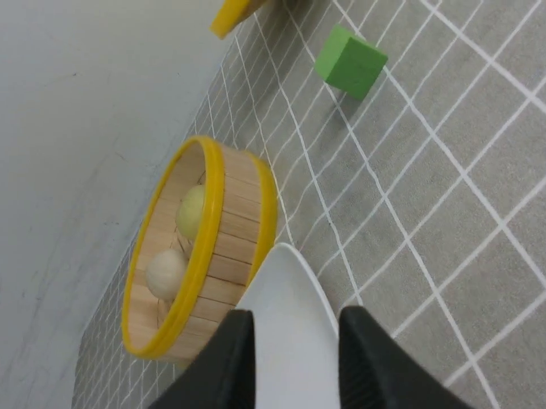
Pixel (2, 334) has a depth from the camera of 104.8 cm.
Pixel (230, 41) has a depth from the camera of 76.9 cm.
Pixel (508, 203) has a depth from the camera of 24.4 cm.
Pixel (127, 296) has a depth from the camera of 56.7 cm.
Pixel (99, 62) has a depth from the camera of 75.8 cm.
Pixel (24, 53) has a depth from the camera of 73.4 cm.
